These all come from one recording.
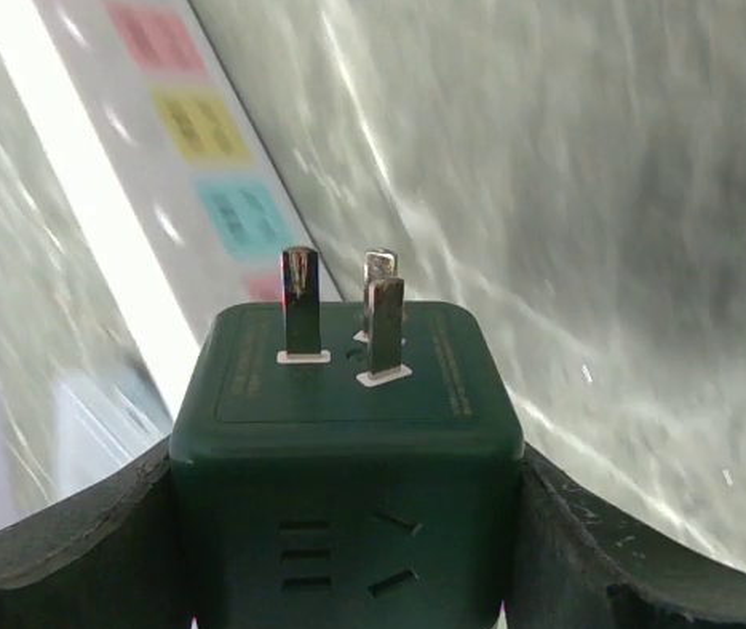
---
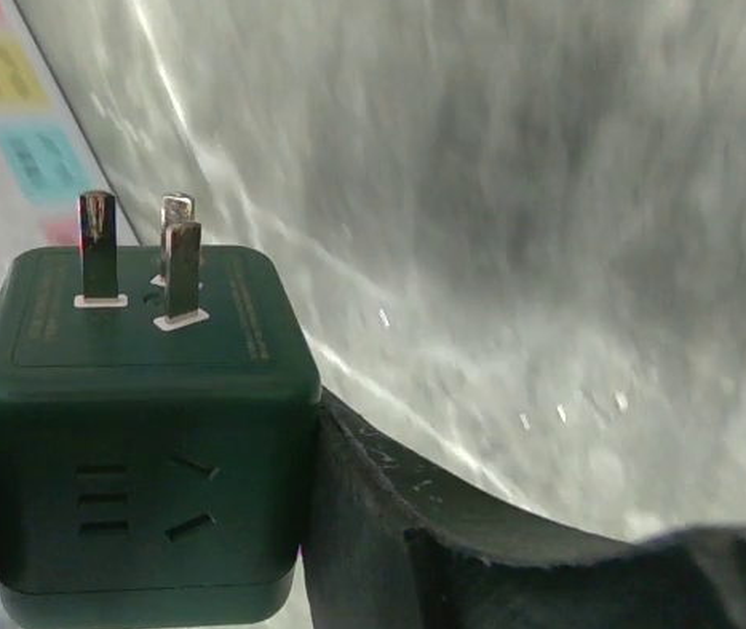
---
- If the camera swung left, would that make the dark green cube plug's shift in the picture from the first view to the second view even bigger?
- no
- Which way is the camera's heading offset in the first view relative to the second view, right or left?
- left
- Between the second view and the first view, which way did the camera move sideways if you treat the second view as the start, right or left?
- left
